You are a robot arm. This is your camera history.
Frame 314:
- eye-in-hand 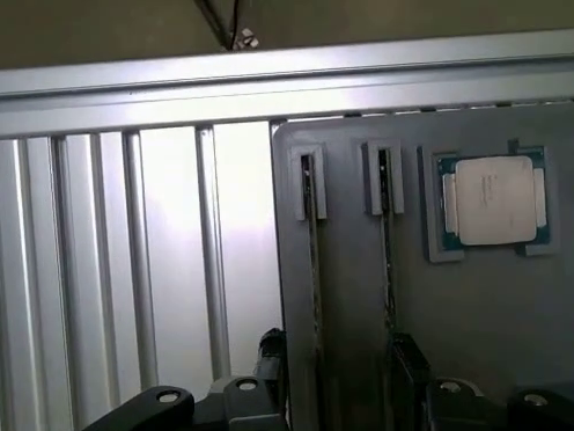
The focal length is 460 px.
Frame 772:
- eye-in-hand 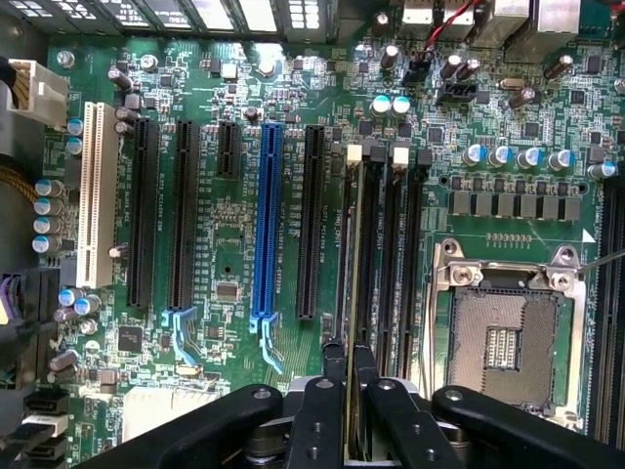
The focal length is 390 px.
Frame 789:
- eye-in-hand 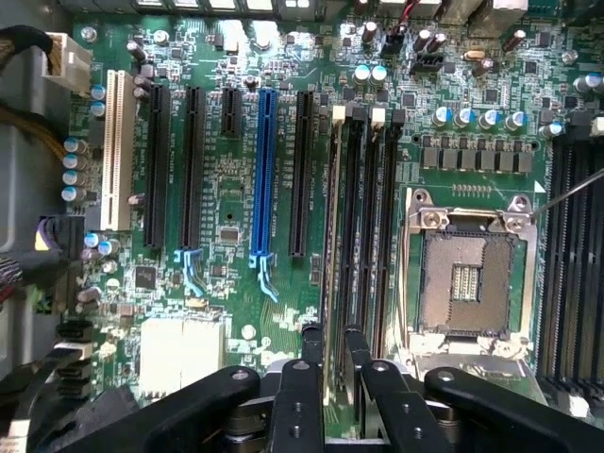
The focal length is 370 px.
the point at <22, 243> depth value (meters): 0.191
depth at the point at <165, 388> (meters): 0.207
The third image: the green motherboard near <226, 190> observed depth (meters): 0.211
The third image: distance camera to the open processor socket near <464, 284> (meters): 0.208
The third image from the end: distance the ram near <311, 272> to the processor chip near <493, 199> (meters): 0.095
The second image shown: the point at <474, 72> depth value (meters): 0.177
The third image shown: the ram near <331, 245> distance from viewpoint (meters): 0.207
